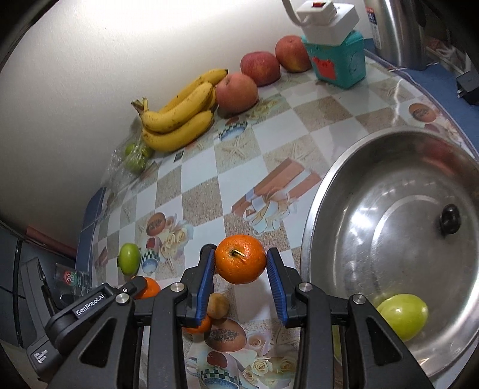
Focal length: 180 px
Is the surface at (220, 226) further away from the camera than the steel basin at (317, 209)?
yep
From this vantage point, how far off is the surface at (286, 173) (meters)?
The depth is 0.20 meters.
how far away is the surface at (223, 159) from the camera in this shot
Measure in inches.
Around 10 inches.
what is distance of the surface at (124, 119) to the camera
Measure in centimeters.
Around 39 centimeters.
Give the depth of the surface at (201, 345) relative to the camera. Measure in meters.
About 0.16 meters from the camera.
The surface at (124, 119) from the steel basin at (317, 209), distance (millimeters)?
504 millimeters or so.
